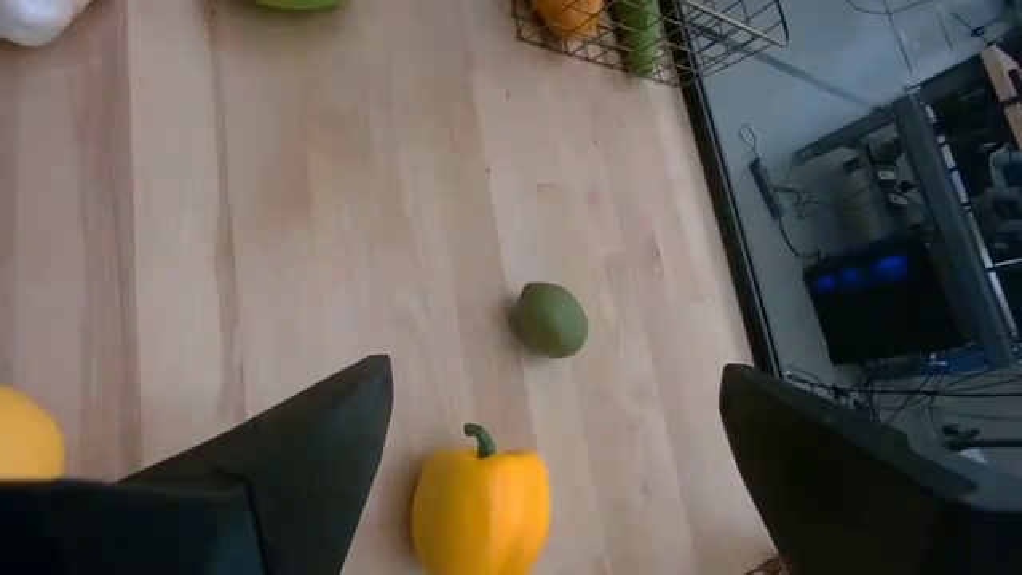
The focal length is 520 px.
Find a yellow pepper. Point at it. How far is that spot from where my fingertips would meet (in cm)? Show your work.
Where the fingertips would meet: pixel (566, 378), depth ≈ 10.9 cm
Yellow pepper: pixel (481, 511), depth ≈ 27.1 cm
Forward = object depth − fingertip depth = 27.1 − 10.9 = 16.2 cm
Right of the fingertips ≈ -2.9 cm
Down from the fingertips ≈ 9.8 cm
Straight-line distance = √(forward² + right² + down²) = √(16.2² + (-2.9)² + 9.8²) = 19.2 cm
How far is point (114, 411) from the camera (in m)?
0.251
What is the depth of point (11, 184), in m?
0.252
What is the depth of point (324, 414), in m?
0.076
